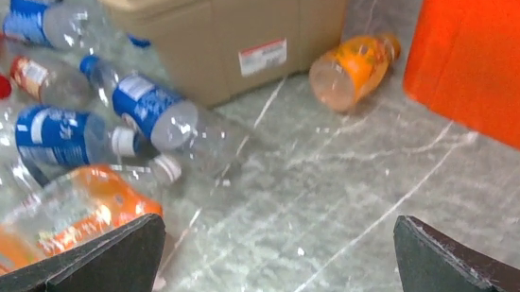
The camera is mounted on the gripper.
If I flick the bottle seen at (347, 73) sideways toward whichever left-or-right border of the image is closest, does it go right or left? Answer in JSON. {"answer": "right"}
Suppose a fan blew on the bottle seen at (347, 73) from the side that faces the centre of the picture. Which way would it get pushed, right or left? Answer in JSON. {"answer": "right"}
